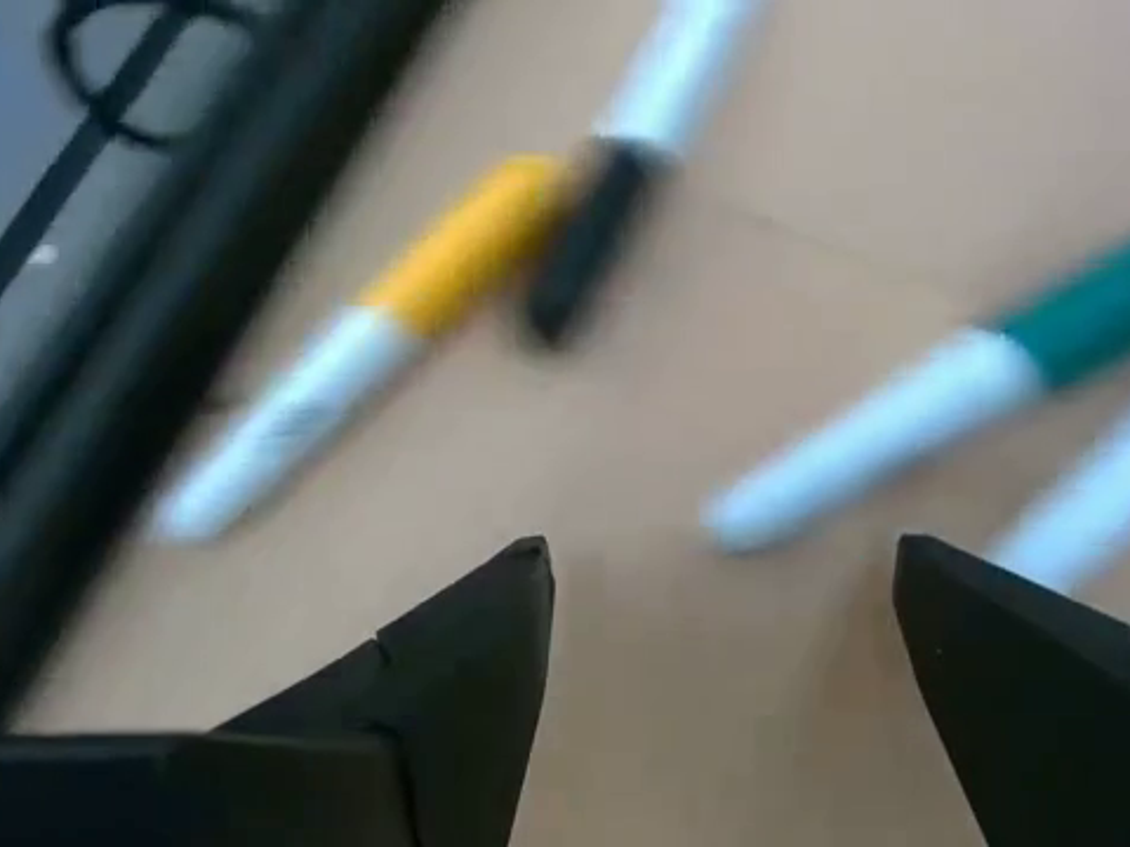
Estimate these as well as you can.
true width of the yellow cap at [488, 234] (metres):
0.015
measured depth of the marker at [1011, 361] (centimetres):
11.6
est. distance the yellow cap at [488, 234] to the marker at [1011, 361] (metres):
0.089
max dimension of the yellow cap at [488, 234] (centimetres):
4.1
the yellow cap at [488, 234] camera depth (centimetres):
13.4
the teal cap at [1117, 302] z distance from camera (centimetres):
11.4
